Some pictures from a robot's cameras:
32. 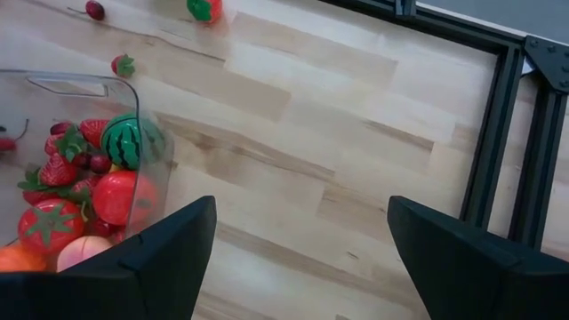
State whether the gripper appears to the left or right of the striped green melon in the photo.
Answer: right
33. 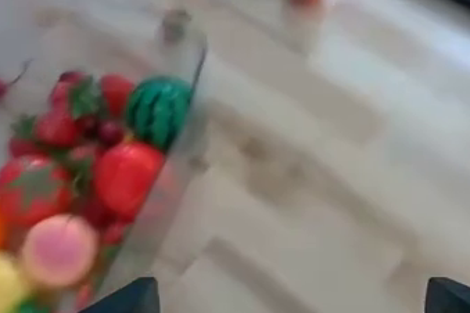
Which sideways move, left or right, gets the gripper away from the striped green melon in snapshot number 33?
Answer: right
